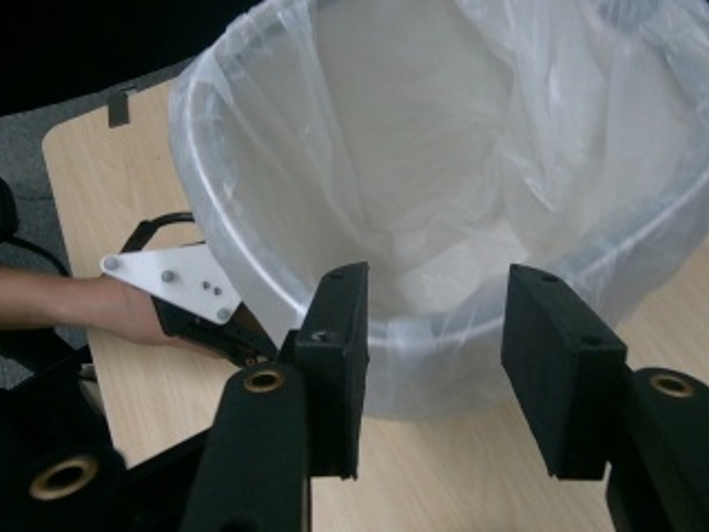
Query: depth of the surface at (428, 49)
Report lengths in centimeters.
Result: 28.6 cm
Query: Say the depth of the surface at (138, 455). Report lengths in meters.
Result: 0.385 m
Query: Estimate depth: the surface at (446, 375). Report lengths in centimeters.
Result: 15.8 cm
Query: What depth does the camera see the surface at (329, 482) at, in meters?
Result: 0.359 m
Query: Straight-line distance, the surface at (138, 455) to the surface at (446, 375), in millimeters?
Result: 320 mm
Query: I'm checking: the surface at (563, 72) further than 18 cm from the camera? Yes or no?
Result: yes
